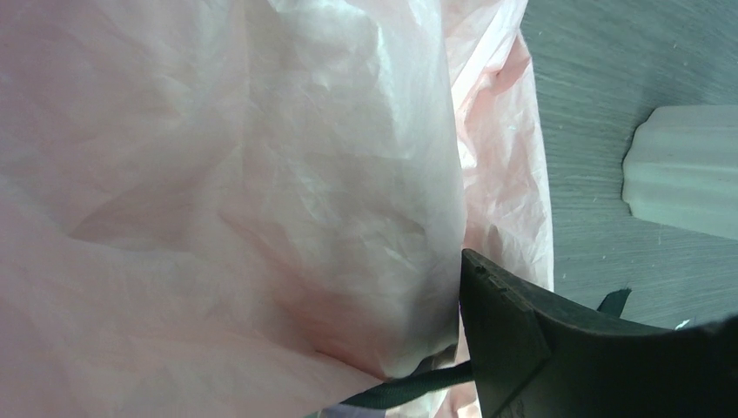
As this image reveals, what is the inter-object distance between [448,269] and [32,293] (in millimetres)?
124

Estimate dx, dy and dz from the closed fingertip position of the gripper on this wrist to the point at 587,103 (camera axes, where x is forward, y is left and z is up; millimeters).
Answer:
(75, -133, 83)

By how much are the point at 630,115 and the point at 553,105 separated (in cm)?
8.0

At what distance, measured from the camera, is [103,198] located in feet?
0.381

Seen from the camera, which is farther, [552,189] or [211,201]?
[552,189]

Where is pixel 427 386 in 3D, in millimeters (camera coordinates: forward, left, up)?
(119, -19, -56)

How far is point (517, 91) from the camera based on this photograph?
14.3cm

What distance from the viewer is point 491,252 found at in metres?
0.141

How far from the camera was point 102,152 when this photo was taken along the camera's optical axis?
0.373ft

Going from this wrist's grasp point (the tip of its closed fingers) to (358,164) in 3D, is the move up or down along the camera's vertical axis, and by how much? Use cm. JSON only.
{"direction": "up", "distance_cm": 3.0}

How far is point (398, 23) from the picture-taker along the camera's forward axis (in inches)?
3.55

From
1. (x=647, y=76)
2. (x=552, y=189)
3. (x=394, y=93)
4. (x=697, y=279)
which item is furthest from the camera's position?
(x=697, y=279)

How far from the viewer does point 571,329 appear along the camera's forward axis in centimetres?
6.4

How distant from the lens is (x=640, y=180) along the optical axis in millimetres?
253

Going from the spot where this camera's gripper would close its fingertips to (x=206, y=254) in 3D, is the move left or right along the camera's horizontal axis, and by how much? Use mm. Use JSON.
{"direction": "left", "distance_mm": 52}

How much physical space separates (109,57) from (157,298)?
7.5 centimetres

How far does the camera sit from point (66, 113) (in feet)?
0.359

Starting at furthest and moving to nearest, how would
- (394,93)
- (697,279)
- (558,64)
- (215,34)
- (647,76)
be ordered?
(697,279) > (647,76) > (558,64) > (215,34) > (394,93)

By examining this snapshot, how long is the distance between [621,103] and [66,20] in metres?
0.283

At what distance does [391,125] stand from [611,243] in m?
0.252

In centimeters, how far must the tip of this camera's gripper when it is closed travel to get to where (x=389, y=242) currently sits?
4.7

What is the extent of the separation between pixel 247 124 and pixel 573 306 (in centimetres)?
10.1

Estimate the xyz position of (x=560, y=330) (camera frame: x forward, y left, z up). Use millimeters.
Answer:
(68, -35, -21)

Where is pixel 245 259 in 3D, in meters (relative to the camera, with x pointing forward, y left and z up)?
(0.121, 0.040, -0.015)

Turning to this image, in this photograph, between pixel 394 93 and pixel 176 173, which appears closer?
pixel 394 93

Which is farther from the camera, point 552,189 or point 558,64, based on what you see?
point 552,189

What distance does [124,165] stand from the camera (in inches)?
4.57
